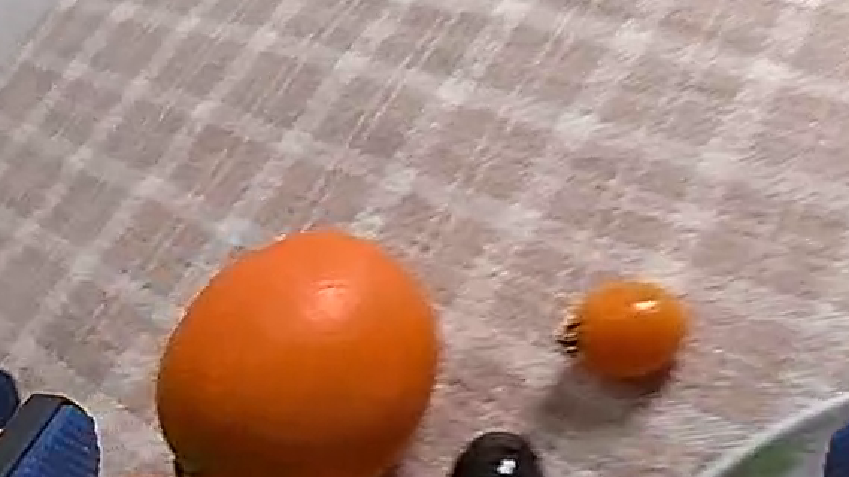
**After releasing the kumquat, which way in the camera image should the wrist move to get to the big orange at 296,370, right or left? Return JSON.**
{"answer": "left"}

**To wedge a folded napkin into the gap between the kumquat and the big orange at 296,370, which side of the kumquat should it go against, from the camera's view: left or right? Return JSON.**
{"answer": "left"}

